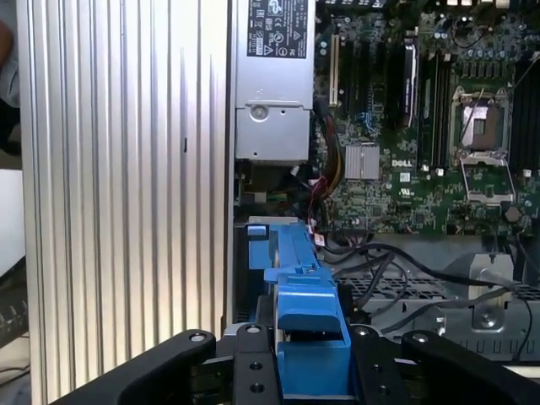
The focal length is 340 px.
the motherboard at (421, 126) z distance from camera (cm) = 43.8
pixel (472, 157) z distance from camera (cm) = 44.0
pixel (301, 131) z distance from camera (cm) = 29.3
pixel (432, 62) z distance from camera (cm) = 43.1
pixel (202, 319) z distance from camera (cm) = 46.2
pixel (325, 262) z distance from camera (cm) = 46.3
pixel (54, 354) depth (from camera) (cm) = 44.8
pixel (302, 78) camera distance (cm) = 28.9
